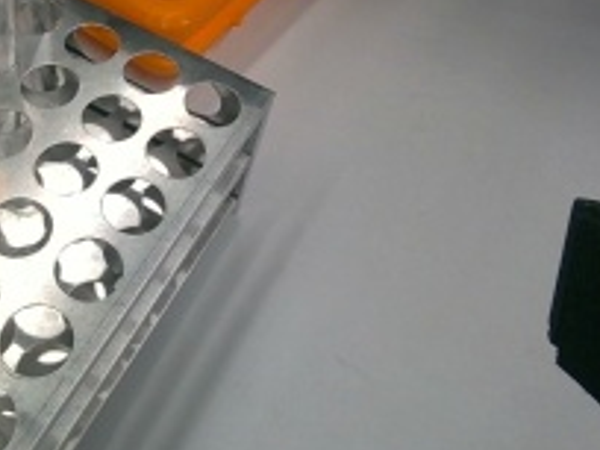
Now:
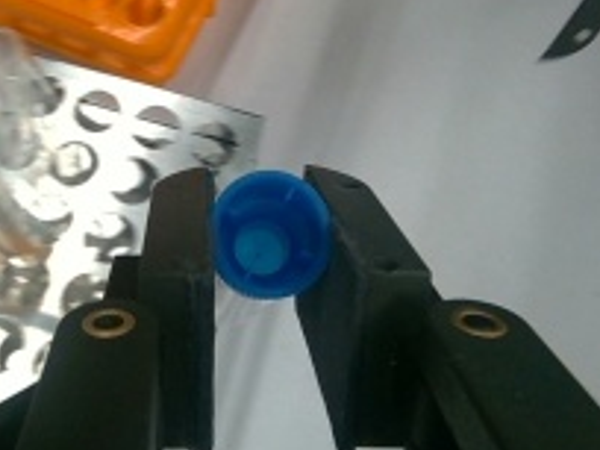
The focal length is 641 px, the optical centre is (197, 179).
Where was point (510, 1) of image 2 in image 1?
[547, 94]
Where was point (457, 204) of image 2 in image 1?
[463, 276]
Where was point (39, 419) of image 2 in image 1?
on the gripper
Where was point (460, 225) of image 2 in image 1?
[463, 299]
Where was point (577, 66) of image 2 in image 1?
out of view
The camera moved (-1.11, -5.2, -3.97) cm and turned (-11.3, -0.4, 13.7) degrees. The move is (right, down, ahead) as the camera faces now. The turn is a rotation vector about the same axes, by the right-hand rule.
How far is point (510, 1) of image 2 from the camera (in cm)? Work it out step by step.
Same point in image 1: (547, 94)
Lens distortion: small
With the camera's turn undone = (547, 94) rotated by (11.3, 0.4, -13.7) degrees = (527, -128)
Parallax in y = -128 − 1 = -129 px
Pixels from centre = -128 − 179 = -307 px
Depth = (focal length × move down − pixels from centre × move ahead) / parallax = (641 × (-5.2) − (-307) × (-3.97)) / (-129) = (-3333.2 − 1218.79) / (-129) = -4551.99 / (-129) = 35.3 cm
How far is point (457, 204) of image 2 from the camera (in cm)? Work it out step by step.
Same point in image 1: (463, 276)
Lens distortion: small
With the camera's turn undone = (463, 276) rotated by (11.3, 0.4, -13.7) degrees = (468, 84)
Parallax in y = 84 − 204 = -120 px
Pixels from centre = 84 − 179 = -95 px
Depth = (focal length × move down − pixels from centre × move ahead) / parallax = (641 × (-5.2) − (-95) × (-3.97)) / (-120) = (-3333.2 − 377.15) / (-120) = -3710.35 / (-120) = 30.9 cm
